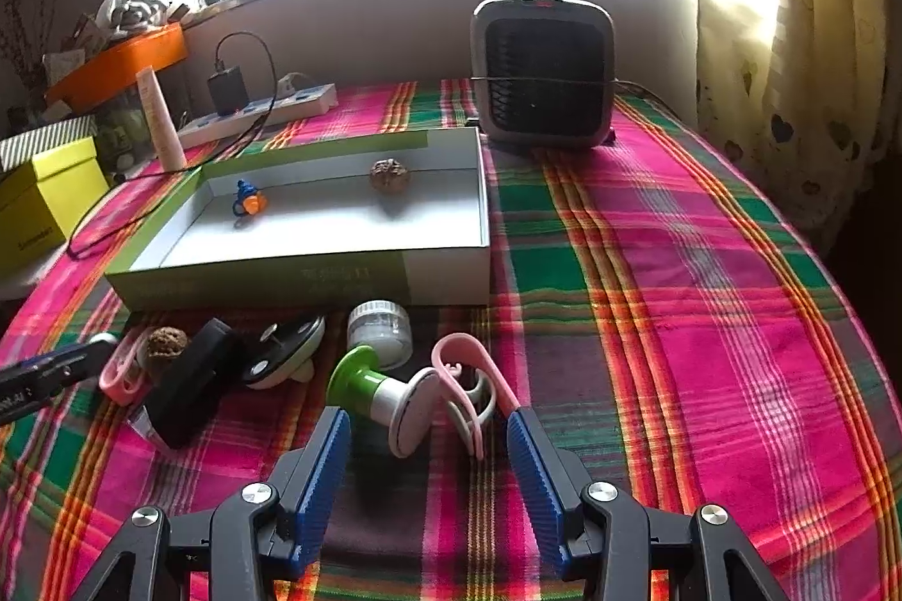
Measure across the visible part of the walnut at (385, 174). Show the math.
Real span ≈ 2.8 cm
Edges: (371, 167), (408, 186)
Span in pixels = √((408 - 371)² + (186 - 167)²) = 42 px
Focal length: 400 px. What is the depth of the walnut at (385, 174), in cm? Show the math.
Distance from the camera = focal length × real span / span in pixels = 400 × 2.8 / 42 = 26.7 cm
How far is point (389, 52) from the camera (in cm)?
53.7
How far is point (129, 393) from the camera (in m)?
0.17
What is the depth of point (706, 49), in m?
0.41
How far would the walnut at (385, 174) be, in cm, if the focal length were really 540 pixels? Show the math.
Distance from the camera = focal length × real span / span in pixels = 540 × 2.8 / 42 = 36.0 cm
